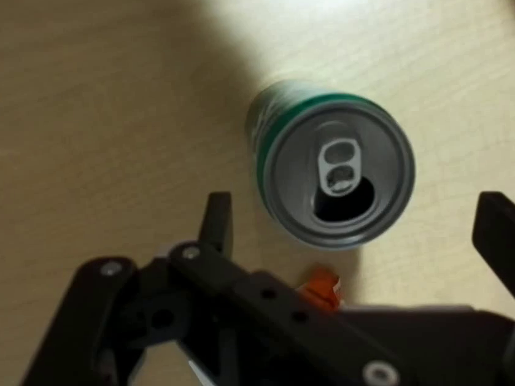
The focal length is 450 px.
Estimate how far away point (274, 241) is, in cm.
26.7
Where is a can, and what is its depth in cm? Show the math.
Position in the image: (331, 147)
Endpoints: (306, 243), (344, 93)
Apparent span = √((344 − 306)² + (243 − 93)²) = 155 px
Real span ≈ 5.5 cm
Distance from the camera = focal length × real span / apparent span = 450 × 5.5 / 155 = 16.0 cm
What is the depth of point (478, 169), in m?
0.272
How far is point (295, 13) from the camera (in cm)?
24.0
